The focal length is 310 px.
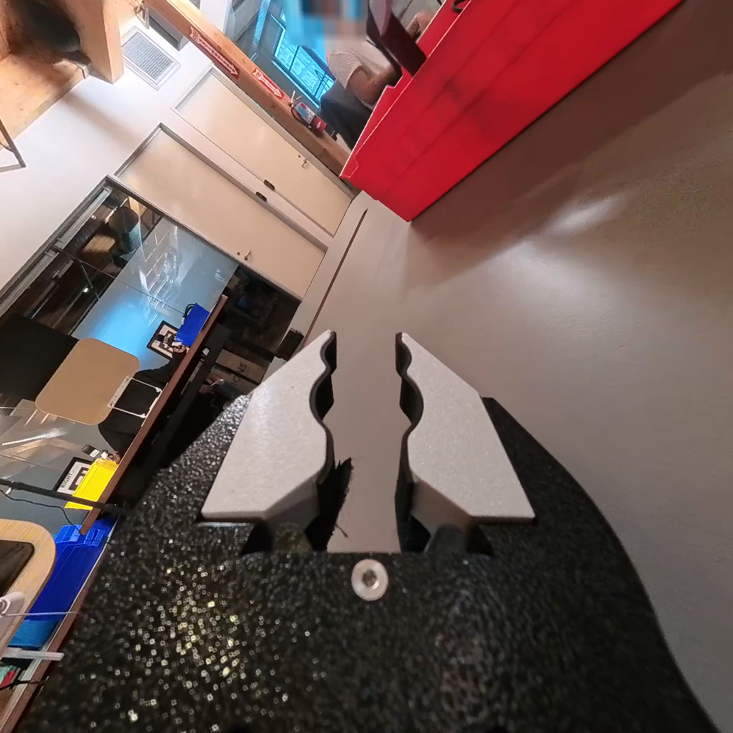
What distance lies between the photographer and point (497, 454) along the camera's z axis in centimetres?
7.6

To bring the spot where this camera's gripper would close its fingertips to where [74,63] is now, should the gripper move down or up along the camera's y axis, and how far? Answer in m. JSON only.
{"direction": "up", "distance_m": 3.070}

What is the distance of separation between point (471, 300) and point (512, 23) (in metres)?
0.20

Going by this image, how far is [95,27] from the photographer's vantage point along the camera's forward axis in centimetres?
290.7

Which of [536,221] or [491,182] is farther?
[491,182]

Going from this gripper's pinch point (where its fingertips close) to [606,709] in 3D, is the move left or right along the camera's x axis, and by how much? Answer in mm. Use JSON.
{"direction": "right", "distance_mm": 30}

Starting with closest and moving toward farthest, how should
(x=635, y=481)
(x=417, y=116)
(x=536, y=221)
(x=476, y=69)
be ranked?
(x=635, y=481) < (x=536, y=221) < (x=476, y=69) < (x=417, y=116)

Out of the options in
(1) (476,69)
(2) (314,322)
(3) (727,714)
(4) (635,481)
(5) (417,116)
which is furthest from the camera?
(2) (314,322)

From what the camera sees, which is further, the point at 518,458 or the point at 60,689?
the point at 518,458

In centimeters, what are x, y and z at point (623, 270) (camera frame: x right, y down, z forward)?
(12.2, -4.5, 14.6)

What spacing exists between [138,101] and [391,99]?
15.824 ft

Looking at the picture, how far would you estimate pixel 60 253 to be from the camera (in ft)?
10.01

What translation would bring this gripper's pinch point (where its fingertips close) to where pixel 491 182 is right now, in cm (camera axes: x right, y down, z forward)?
(11.6, -15.6, 13.4)

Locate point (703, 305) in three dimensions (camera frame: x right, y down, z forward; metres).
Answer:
(0.127, -0.023, 0.115)

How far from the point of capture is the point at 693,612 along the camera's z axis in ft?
0.28

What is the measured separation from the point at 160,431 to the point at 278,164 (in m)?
4.34

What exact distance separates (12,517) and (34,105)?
3806 millimetres

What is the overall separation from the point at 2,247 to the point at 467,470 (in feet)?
14.45

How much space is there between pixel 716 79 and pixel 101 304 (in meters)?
4.23

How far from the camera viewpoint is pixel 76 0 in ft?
9.02

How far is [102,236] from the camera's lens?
10.671 feet

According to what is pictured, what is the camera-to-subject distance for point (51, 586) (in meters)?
1.25

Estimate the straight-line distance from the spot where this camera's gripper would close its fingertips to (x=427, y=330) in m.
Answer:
0.11

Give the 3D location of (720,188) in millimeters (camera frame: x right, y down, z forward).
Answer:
(149, -75, 130)

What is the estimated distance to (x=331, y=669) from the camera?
0.04 m

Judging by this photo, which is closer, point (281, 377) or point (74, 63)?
point (281, 377)

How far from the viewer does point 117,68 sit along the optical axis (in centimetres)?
330.5
